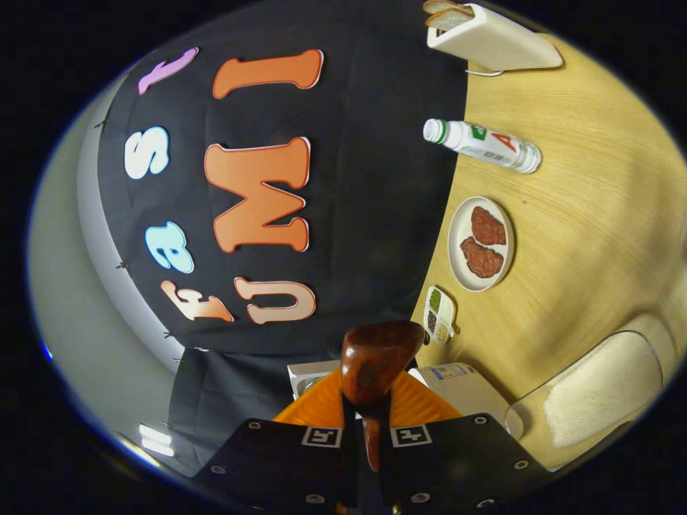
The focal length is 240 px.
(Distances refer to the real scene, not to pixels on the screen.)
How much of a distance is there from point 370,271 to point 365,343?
713 millimetres

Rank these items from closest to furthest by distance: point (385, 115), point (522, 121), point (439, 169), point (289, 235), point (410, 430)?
1. point (410, 430)
2. point (522, 121)
3. point (385, 115)
4. point (439, 169)
5. point (289, 235)

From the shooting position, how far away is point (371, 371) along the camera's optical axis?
0.080m

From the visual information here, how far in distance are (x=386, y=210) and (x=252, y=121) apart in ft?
1.591

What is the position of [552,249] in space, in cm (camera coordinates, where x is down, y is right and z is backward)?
(-1.7, 30.9, -23.5)

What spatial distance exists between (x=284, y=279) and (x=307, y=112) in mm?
605

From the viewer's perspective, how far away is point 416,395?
0.088 meters

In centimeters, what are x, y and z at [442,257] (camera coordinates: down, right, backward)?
(0.0, 29.3, -63.7)

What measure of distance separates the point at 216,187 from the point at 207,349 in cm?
116.7

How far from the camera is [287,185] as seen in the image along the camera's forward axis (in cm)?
59.4

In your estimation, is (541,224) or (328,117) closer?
(541,224)

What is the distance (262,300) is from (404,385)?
854 millimetres

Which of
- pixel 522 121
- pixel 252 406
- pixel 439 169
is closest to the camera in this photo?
pixel 522 121

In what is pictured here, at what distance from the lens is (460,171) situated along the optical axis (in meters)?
0.496

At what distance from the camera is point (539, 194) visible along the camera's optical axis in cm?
25.2

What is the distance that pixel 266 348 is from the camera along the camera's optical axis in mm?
1115

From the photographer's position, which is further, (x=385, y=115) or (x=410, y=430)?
(x=385, y=115)

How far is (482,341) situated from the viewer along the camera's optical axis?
413 millimetres

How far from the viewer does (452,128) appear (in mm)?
228

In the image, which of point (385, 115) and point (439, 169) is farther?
point (439, 169)

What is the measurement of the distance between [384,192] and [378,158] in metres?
0.114

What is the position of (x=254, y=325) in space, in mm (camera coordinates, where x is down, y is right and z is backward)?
(352, -421, -974)

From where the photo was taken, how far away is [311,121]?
19.33 inches
